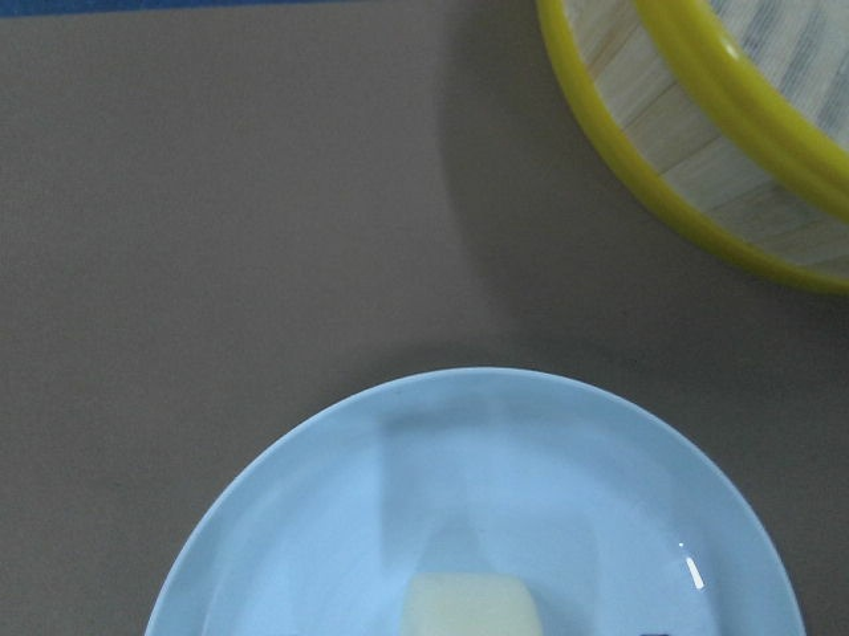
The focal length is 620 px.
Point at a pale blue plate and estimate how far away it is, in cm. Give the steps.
Position in the image: (532, 476)
Edges: (216, 502), (744, 502)
Apparent span = 744 - 216 = 528 px
True span ≈ 14.3 cm
Depth = focal length · true span / apparent span = 620 · 14.3 / 528 = 16.8 cm
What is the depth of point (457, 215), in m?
0.195
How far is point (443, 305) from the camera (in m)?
0.192
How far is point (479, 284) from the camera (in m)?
0.193
